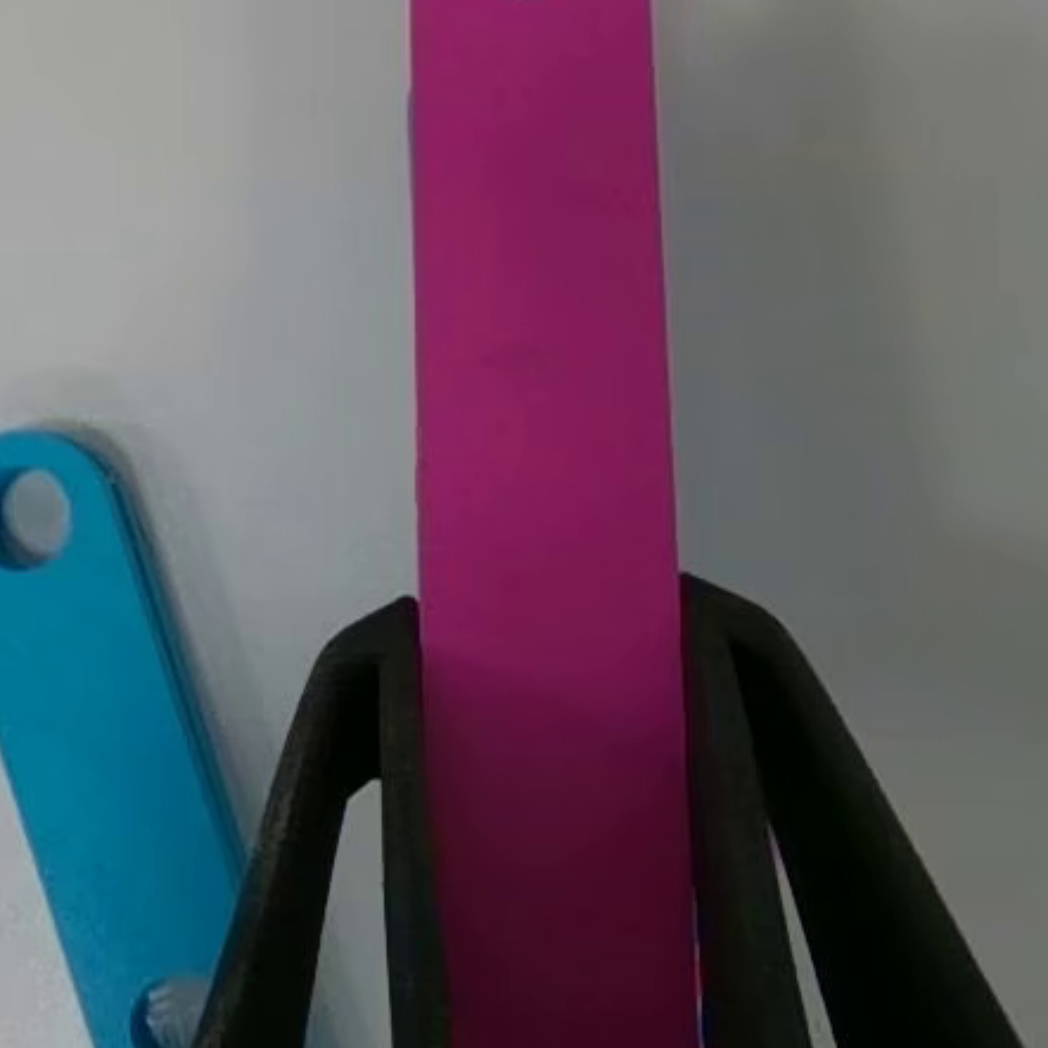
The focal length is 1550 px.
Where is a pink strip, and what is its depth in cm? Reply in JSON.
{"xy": [534, 316], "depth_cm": 12.2}
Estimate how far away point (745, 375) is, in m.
0.148
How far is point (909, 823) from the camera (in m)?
0.145
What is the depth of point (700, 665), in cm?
11.8
